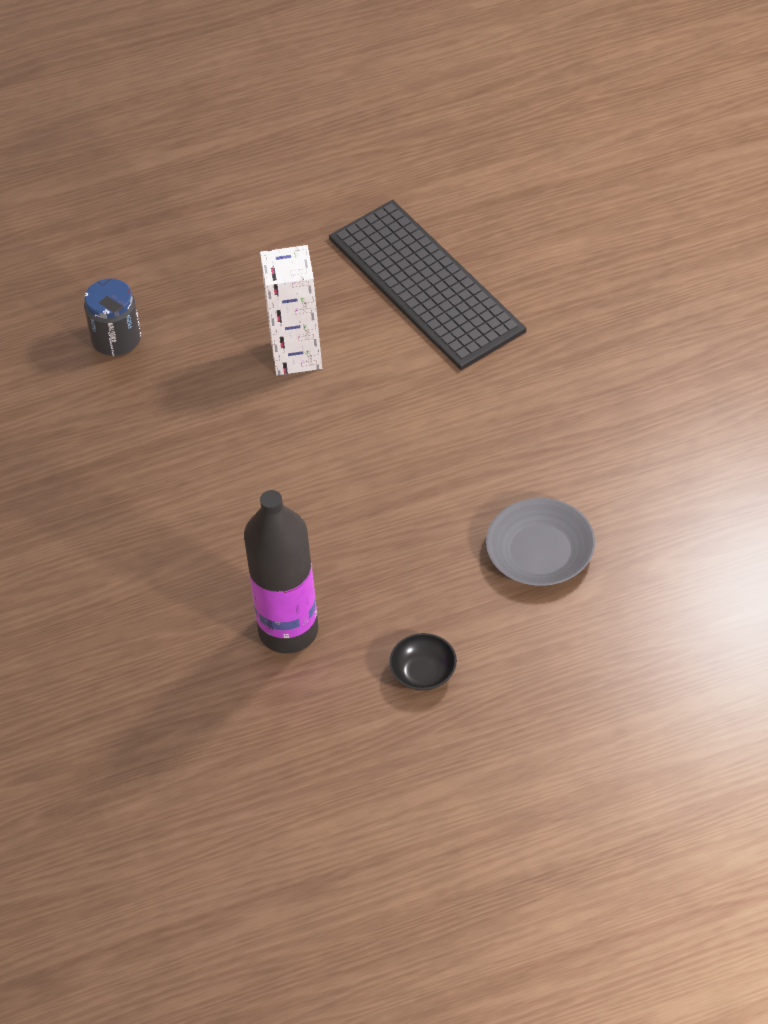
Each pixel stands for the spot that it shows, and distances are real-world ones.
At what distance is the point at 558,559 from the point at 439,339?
0.46m

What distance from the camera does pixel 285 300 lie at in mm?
3752

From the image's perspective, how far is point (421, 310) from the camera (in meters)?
3.93

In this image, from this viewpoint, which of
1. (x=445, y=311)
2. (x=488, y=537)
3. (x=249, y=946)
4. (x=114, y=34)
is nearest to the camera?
(x=249, y=946)

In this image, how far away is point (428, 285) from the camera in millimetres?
3964

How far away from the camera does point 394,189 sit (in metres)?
4.12

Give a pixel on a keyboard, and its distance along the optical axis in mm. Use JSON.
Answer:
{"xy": [427, 284], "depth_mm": 3965}

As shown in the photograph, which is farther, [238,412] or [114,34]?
[114,34]

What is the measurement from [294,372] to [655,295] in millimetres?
591

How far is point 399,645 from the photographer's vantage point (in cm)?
354.1

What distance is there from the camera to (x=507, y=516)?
3678 mm

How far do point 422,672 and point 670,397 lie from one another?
632 millimetres

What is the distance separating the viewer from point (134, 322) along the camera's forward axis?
389.1 cm

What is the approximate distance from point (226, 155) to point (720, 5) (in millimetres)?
921

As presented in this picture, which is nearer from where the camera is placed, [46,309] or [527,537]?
[527,537]

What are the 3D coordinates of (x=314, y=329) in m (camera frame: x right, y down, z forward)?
(-0.107, -0.281, 3.814)

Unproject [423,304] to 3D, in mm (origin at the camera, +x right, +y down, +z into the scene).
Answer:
(63, -330, 3940)

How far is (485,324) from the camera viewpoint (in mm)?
3909

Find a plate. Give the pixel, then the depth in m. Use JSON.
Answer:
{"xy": [540, 541], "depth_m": 3.666}
